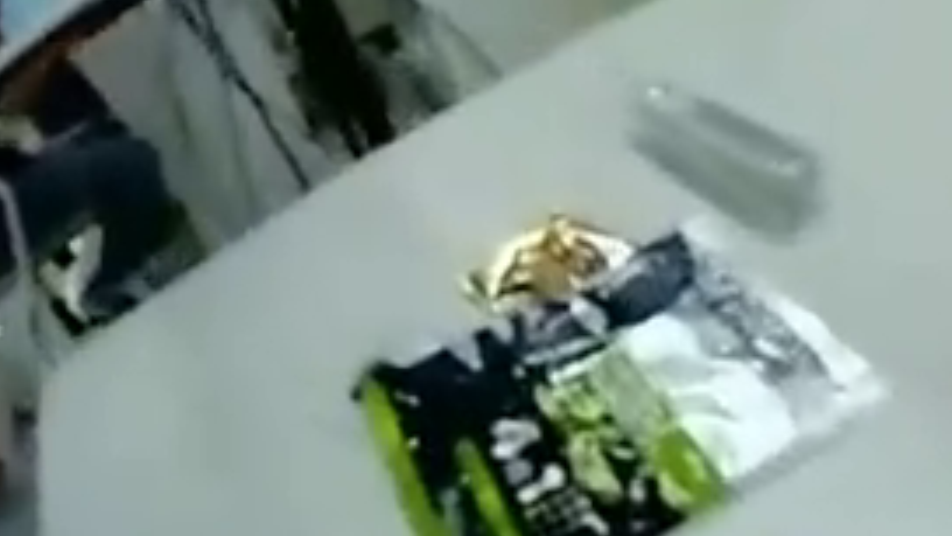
the green packet at pixel (575,429) tip-to-tip length (cm): 16
the green packet at pixel (575,429) depth (from camera) (cm): 25
